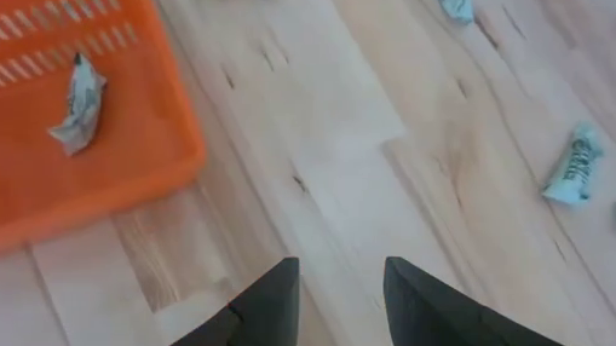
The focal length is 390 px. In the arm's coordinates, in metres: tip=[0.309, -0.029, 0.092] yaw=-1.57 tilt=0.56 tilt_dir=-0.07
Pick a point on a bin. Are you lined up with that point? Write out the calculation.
Bin: at (24, 117)
Where the gripper would land: (315, 277)
Error right in the picture ≈ -0.165 m
Error up in the picture ≈ 0.088 m
Picture right, in the arm's axes = (cos(yaw), sin(yaw)) = (cos(-1.57), sin(-1.57)) = (0.001, -1.000)
Picture up, in the arm's axes = (-sin(yaw), cos(yaw)) = (1.000, 0.001)
Move = error right · picture right + error up · picture up = -0.165 · (0.001, -1.000) + 0.088 · (1.000, 0.001) = (0.088, 0.165) m
Goal = tip + move = (0.309, -0.029) + (0.088, 0.165) = (0.397, 0.136) m
Distance to move = √(0.088² + 0.165²) = 0.187 m
Lined up (within 0.02 m)? 0.187 ≥ 0.02, so no
